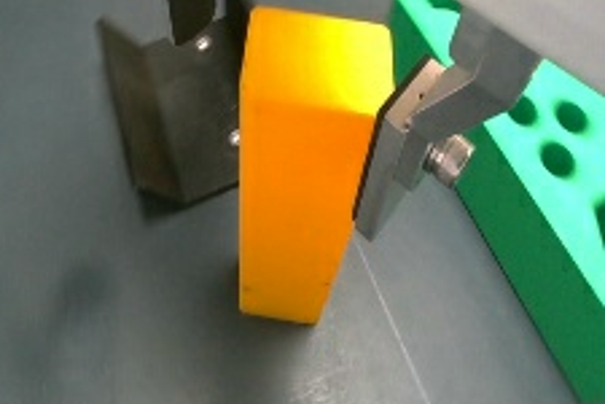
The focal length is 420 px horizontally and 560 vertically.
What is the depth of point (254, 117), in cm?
13.9
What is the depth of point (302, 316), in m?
0.248
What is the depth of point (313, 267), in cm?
20.5
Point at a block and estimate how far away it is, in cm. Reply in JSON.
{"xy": [315, 90], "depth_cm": 13.4}
